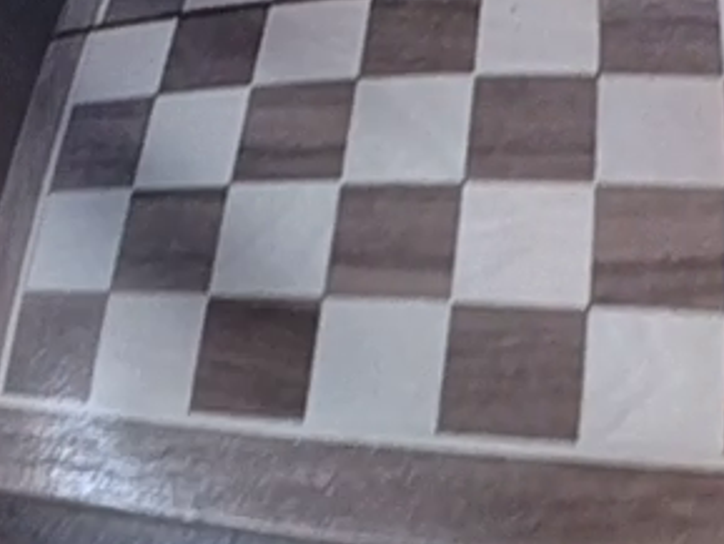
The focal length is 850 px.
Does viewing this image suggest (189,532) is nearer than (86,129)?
Yes

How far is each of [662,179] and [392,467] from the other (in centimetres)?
8.8

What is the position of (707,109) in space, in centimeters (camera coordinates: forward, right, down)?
(18.5, 8.0, -3.9)

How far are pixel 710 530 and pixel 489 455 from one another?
49mm

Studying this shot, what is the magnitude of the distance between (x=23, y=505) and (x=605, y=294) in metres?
0.175

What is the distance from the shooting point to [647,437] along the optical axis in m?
0.165

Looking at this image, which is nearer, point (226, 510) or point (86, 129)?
point (226, 510)

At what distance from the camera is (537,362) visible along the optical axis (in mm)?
177

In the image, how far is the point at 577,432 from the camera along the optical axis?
0.170 metres

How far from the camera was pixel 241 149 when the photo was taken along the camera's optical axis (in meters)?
0.221

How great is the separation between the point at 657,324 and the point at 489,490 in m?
0.050

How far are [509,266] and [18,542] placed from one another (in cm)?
16.2

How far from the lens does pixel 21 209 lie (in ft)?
0.787

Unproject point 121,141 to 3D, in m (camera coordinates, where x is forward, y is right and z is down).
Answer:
(0.236, -0.069, -0.038)

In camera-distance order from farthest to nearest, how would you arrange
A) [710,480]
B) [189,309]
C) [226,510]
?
[189,309]
[226,510]
[710,480]

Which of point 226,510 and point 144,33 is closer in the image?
point 226,510

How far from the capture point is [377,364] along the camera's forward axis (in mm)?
189

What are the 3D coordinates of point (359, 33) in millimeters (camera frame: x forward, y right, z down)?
(223, -1, -64)

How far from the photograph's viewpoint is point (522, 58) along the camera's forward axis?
0.673 feet

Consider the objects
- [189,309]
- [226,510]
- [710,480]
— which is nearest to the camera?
[710,480]

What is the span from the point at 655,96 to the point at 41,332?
6.67 inches

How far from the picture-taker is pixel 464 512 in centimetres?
17.1

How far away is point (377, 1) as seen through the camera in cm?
22.6
